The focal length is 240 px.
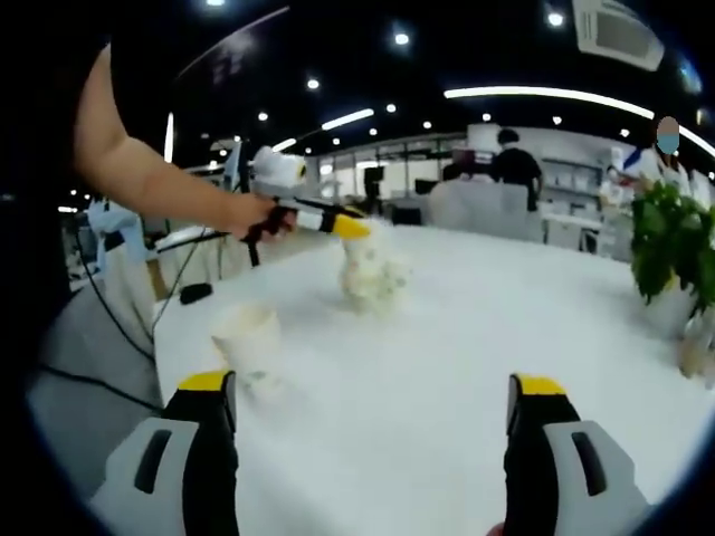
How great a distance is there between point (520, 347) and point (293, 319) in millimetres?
366

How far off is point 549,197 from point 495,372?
491.1 centimetres

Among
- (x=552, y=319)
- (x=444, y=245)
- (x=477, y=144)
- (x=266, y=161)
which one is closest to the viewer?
(x=266, y=161)

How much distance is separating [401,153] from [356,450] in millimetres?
5968

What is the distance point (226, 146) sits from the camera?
14.459 ft

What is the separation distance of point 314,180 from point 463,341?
19.436 ft

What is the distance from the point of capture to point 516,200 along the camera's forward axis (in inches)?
35.81

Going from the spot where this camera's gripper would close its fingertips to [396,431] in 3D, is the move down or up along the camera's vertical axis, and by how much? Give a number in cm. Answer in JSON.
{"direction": "down", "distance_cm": 9.4}

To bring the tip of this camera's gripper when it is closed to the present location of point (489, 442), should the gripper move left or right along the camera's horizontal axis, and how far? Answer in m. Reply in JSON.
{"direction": "right", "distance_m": 0.099}

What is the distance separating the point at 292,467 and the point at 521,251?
0.90m

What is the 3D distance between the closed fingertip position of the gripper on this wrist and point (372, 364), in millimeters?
165

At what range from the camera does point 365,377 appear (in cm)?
25.9

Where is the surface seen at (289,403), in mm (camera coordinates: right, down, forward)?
(-85, 143, 218)

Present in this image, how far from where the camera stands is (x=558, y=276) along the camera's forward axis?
1.638 feet

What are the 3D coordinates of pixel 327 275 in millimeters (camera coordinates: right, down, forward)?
(-105, 9, 601)

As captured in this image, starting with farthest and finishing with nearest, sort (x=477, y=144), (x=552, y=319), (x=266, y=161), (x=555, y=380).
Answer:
(x=477, y=144) > (x=552, y=319) > (x=266, y=161) > (x=555, y=380)

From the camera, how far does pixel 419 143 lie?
5.01 meters

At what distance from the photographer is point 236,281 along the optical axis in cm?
58.3

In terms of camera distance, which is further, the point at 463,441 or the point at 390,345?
the point at 390,345

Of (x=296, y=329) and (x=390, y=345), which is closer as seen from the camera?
(x=390, y=345)

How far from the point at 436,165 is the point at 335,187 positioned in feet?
8.24

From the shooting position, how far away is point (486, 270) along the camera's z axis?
0.57 meters

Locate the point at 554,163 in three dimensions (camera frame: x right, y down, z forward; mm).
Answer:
(3657, -2130, 3219)

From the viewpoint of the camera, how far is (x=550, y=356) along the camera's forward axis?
242 mm

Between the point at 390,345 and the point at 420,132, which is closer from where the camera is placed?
the point at 390,345

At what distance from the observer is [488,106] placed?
11.645 feet

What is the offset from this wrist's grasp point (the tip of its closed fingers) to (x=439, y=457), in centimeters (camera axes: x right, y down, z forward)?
(5.0, 10.4, 2.3)
